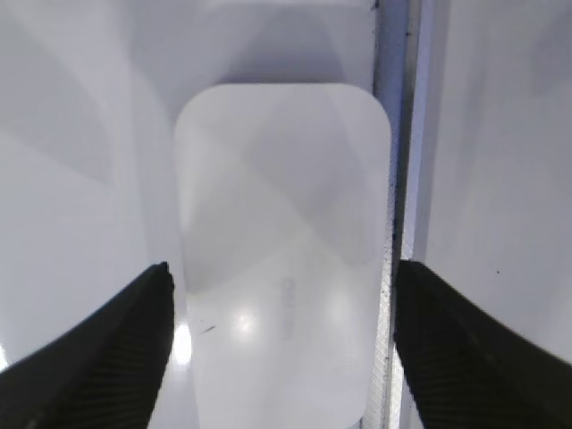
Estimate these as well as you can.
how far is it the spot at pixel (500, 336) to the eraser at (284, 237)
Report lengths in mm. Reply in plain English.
Going straight from the spot at pixel (500, 336) to the eraser at (284, 237) covers 64 millimetres.
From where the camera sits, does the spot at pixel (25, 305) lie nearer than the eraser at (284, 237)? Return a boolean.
False
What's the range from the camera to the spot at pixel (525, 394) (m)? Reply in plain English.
The spot at pixel (525, 394) appears at a camera distance of 0.064 metres.
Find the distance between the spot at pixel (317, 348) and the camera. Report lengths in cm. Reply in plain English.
The spot at pixel (317, 348) is at a depth of 14.8 centimetres.
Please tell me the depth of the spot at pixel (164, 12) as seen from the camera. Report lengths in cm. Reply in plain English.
Along the camera's viewing axis, the spot at pixel (164, 12) is 13.5 centimetres out.
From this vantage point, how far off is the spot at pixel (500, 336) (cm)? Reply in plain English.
The distance between the lens and the spot at pixel (500, 336) is 8.2 centimetres.
